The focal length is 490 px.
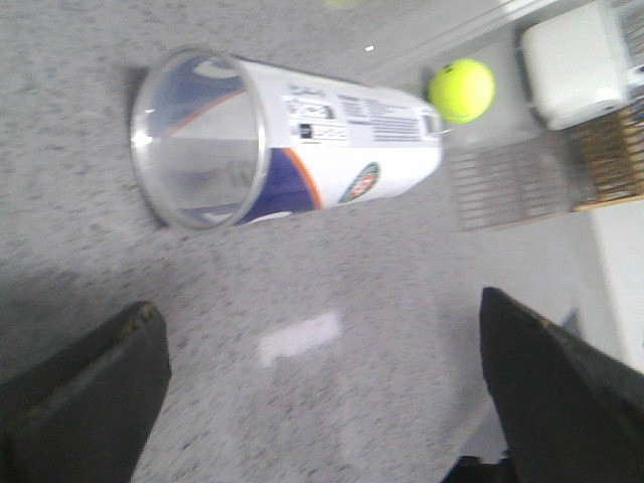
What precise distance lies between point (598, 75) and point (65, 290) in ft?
3.27

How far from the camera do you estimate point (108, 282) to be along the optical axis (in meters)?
0.20

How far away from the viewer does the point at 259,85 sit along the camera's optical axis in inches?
7.28

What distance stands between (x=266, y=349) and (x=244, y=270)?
43 mm

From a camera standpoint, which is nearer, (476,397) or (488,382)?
(488,382)

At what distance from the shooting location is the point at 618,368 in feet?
0.24

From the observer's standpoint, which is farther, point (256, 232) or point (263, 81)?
point (256, 232)

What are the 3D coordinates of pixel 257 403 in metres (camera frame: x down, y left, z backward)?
(0.091, 0.033, -0.245)

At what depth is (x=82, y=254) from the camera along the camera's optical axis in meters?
0.19

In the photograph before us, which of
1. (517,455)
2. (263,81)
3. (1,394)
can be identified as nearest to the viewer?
(1,394)

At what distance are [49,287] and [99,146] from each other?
6.2cm

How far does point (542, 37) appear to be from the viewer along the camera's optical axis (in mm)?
944

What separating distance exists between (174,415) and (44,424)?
15.7 centimetres

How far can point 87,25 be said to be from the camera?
21.7cm

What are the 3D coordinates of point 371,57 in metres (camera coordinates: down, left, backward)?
(-0.144, -0.044, -0.443)

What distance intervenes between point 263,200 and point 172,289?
0.202 feet

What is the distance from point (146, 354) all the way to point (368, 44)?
0.40 metres

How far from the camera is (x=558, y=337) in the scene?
0.270 ft

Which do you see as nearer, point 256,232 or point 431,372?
point 256,232

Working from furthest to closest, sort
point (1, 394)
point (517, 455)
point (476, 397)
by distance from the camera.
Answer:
point (476, 397), point (517, 455), point (1, 394)

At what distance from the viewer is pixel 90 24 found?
0.22 meters

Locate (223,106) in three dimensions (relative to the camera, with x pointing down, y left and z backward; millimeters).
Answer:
(-47, 41, -205)

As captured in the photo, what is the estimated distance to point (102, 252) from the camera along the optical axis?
0.653ft
